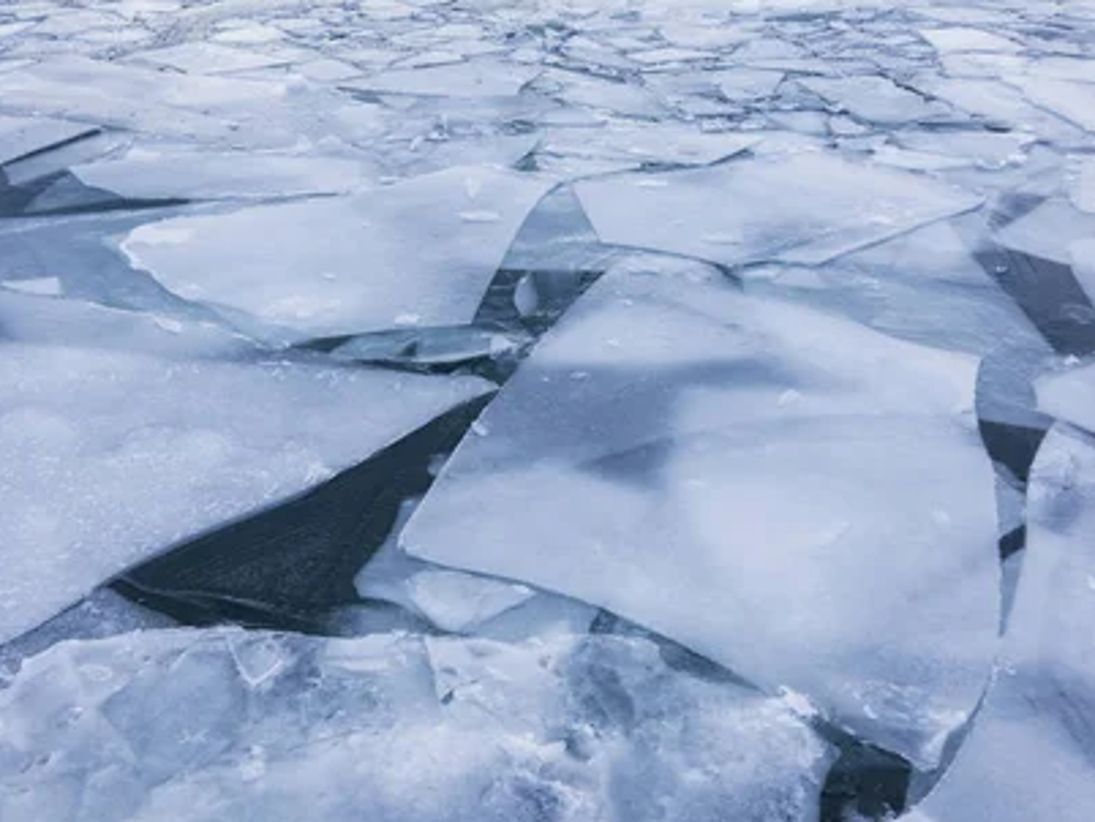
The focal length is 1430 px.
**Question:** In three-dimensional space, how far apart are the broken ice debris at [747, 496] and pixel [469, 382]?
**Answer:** 0.81 m

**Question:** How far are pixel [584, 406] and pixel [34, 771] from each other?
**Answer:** 1.58 m

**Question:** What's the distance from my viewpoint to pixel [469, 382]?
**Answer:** 3.63 m

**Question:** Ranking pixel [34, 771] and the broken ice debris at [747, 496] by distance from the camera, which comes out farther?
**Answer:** the broken ice debris at [747, 496]

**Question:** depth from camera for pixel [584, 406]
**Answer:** 3.51 m

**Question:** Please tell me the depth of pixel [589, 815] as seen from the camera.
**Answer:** 2.46 m

